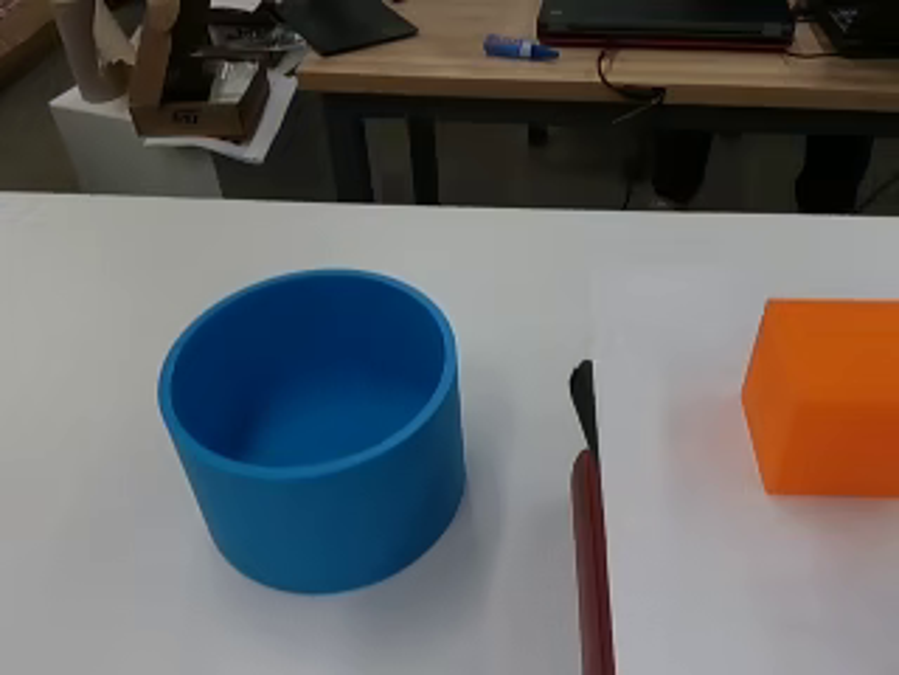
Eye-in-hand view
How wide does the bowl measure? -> 152 mm
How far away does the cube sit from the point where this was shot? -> 280 mm
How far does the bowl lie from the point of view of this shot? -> 571 mm
